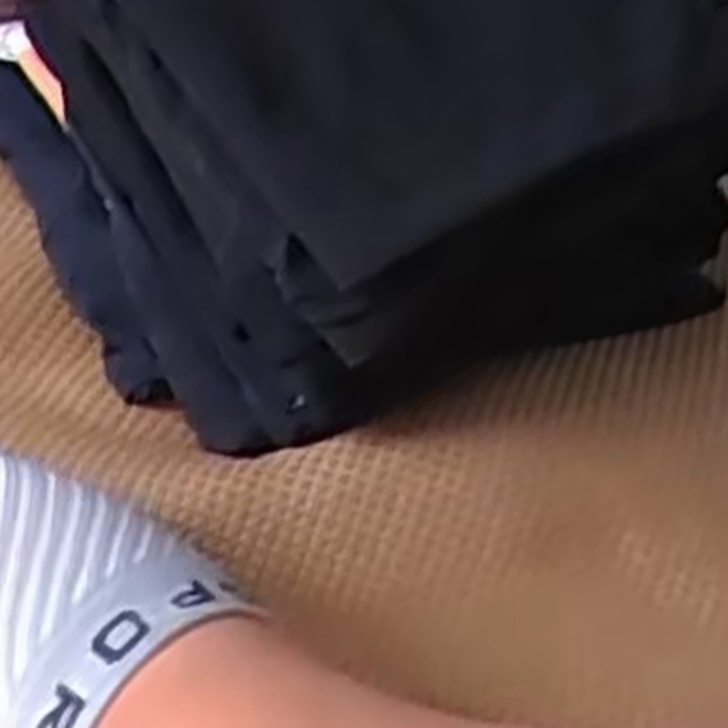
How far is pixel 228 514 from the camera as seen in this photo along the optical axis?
0.58m

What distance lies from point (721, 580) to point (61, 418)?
0.904ft

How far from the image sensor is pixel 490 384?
637 millimetres

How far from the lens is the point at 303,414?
593 mm

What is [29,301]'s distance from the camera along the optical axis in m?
0.67

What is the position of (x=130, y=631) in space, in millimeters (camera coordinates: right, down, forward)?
(-70, 80, 453)

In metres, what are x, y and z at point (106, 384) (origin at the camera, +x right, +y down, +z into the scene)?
(-0.111, 0.009, 0.642)

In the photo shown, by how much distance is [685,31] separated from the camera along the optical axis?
22.95 inches

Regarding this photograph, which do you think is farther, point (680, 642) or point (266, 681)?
point (680, 642)

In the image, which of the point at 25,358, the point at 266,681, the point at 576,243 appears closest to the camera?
the point at 266,681

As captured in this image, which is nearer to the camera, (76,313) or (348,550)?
(348,550)

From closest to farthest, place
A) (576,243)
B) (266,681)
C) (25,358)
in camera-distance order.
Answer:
(266,681), (576,243), (25,358)

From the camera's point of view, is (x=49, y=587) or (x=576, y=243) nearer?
(x=49, y=587)

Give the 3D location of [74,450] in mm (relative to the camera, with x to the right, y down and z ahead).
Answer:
(-117, 35, 603)

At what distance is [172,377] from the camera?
639mm

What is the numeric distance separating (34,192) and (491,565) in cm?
27.3

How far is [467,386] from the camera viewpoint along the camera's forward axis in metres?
0.63

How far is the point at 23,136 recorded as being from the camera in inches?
27.16

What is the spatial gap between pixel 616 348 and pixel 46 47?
0.28 meters

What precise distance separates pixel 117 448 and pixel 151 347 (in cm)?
5.2

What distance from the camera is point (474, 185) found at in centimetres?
52.3

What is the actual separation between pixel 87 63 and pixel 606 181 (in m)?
0.22

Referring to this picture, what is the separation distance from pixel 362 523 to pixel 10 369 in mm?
171
